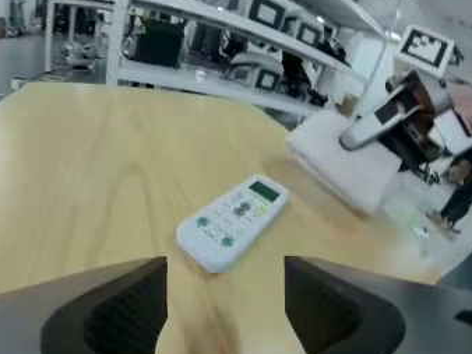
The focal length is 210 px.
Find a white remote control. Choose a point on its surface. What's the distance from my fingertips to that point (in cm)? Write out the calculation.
Where the fingertips would meet: pixel (237, 255), depth ≈ 11.0 cm
White remote control: pixel (231, 221), depth ≈ 16.9 cm
Forward = object depth − fingertip depth = 16.9 − 11.0 = 5.9 cm
Right of the fingertips ≈ -0.1 cm
Down from the fingertips ≈ -0.1 cm
Distance = √(forward² + right² + down²) = √(5.9² + (-0.1)² + (-0.1)²) = 5.9 cm
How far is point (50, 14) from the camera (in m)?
1.335
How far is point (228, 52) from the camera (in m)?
4.912
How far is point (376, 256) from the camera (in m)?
0.194
